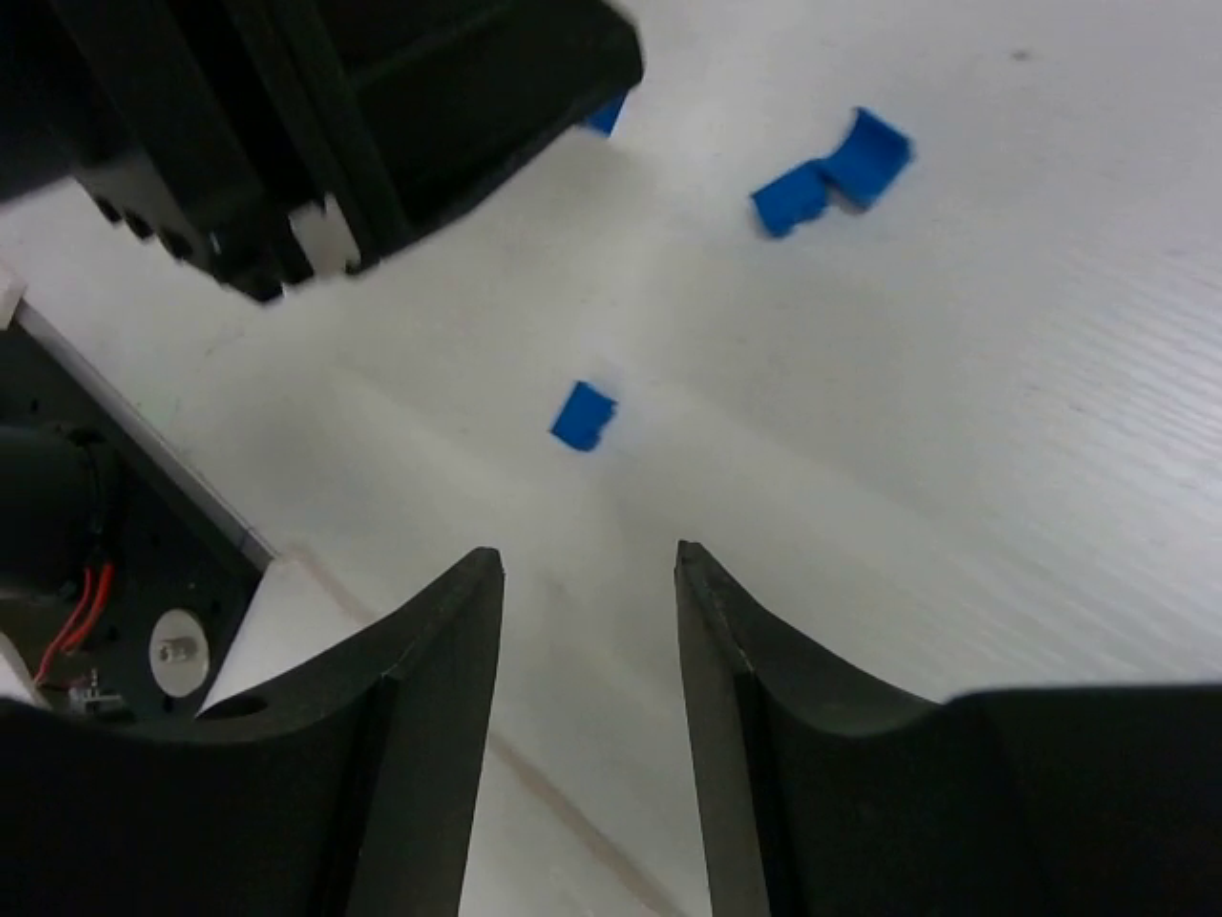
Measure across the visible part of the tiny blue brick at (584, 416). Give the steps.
Real size ~ 1.6 cm
Edge pixels: (569, 445), (598, 392)
Size in the image = sqrt((598 - 569)**2 + (445 - 392)**2) = 60 px
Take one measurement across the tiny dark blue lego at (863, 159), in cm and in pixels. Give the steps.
Real size ~ 1.7 cm
Edge pixels: (839, 190), (889, 127)
Size in the image = sqrt((889 - 839)**2 + (190 - 127)**2) = 80 px
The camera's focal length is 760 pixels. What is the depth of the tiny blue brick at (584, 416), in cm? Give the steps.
Distance = focal length * real size / size in the image = 760 * 1.6 / 60 = 20.3 cm
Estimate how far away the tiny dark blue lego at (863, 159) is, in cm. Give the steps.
Distance = focal length * real size / size in the image = 760 * 1.7 / 80 = 16.1 cm
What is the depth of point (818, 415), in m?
0.176
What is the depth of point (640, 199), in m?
0.200
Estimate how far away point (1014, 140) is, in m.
0.161
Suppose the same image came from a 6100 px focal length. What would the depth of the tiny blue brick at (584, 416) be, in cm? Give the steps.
Distance = focal length * real size / size in the image = 6100 * 1.6 / 60 = 162.7 cm
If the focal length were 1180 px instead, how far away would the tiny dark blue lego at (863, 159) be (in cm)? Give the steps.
Distance = focal length * real size / size in the image = 1180 * 1.7 / 80 = 25.1 cm
